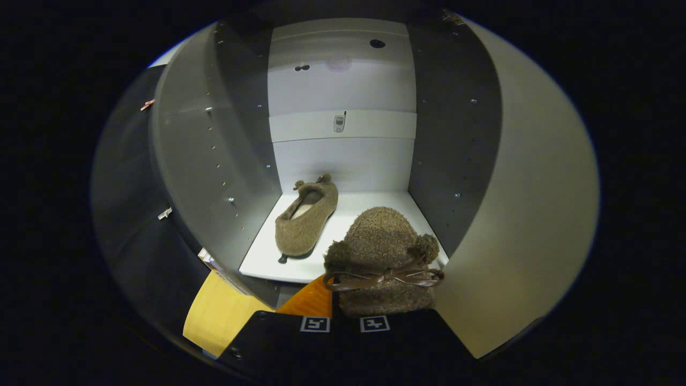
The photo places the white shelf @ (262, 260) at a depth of 25.3 centimeters.
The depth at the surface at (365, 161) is 41.9 centimeters.
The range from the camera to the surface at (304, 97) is 32.3 centimeters.
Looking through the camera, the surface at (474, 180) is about 18.0 centimeters away.
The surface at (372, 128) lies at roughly 36.8 centimeters from the camera.
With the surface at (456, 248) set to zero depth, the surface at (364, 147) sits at 18.0 centimeters.
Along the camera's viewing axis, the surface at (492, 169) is 14.1 centimeters out.
